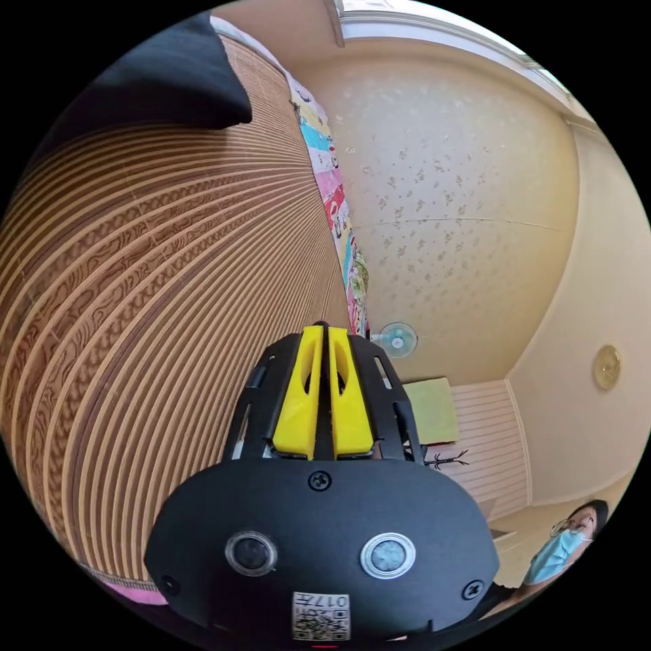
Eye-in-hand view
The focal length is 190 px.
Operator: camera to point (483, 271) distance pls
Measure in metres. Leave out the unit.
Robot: 1.47
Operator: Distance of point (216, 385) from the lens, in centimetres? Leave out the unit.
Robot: 17
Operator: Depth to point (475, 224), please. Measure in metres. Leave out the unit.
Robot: 1.20
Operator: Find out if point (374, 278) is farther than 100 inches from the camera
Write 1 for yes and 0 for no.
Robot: 0
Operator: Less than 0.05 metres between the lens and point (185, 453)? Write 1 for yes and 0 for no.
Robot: 0
